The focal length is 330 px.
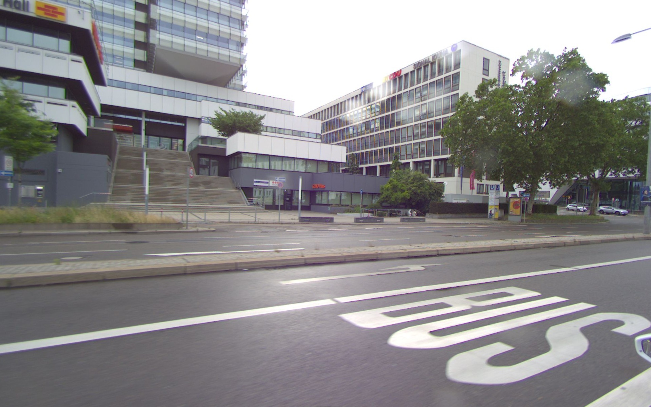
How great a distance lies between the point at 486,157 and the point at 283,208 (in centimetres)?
2440

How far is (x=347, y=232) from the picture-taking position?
18083 mm

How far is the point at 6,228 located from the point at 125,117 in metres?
50.1

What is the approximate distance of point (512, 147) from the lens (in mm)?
33972

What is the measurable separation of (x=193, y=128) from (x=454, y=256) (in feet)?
197

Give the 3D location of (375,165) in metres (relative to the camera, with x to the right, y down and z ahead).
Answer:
(10.25, -8.32, 71.95)

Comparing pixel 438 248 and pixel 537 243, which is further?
pixel 537 243

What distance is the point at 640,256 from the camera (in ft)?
35.2

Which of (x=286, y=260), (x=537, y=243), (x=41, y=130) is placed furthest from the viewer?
(x=41, y=130)

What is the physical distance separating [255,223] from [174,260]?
14545 mm

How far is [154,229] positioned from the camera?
55.9ft

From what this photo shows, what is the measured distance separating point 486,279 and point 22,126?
68.7 ft

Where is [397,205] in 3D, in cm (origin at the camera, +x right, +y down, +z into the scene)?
(1106, -13, 5301)

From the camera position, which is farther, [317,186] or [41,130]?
[317,186]

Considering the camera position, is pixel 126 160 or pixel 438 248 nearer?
pixel 438 248

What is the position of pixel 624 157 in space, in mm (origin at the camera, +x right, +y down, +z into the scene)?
(37100, -5857, 41767)

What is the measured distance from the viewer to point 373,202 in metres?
44.2

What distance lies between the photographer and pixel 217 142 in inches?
1858

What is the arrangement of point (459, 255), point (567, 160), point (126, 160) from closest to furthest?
point (459, 255) → point (567, 160) → point (126, 160)

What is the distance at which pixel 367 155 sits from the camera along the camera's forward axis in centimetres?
7485

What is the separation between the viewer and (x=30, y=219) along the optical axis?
15191mm

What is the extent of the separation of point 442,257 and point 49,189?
37013 mm

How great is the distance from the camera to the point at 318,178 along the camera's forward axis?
149 feet
